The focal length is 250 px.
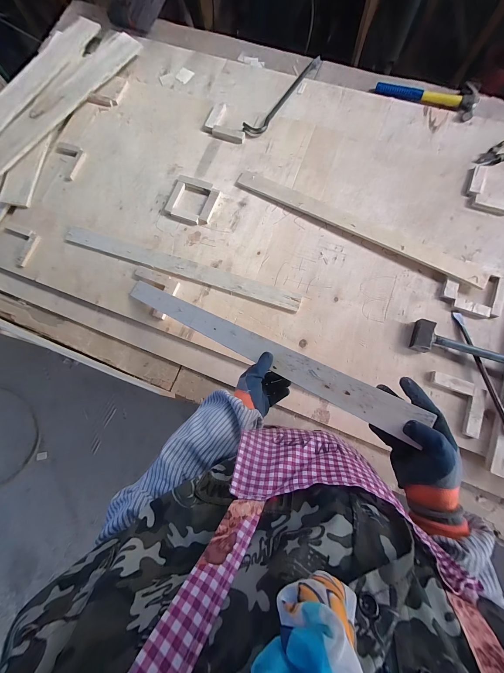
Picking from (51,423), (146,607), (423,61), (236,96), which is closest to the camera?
(146,607)

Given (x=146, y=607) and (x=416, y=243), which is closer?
(x=146, y=607)

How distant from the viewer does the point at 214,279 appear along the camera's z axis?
0.72m

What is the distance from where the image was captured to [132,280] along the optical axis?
0.74 m

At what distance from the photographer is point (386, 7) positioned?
4.222 ft

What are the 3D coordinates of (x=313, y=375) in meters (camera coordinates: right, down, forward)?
(0.104, 0.067, 0.421)

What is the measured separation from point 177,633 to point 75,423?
145.0cm

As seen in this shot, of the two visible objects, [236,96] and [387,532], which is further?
[236,96]

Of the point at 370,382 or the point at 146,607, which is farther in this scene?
the point at 370,382

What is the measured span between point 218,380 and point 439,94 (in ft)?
3.87

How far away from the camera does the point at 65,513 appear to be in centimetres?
125.5

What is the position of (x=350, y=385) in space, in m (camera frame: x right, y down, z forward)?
(0.155, 0.077, 0.390)

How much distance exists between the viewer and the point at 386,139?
2.658 feet

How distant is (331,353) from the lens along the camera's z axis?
2.166 feet

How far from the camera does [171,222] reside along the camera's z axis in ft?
2.54

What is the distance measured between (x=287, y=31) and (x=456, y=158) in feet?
3.38

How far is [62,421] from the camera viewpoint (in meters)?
1.28

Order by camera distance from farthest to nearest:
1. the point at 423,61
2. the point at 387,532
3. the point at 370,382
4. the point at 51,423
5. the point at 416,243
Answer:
the point at 423,61, the point at 51,423, the point at 416,243, the point at 370,382, the point at 387,532

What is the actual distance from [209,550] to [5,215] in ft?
3.87

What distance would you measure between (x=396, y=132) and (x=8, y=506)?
2307mm

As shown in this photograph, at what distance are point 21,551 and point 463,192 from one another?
2377mm

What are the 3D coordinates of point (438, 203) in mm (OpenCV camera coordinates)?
(547, -389, 727)

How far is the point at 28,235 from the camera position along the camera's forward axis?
2.601ft
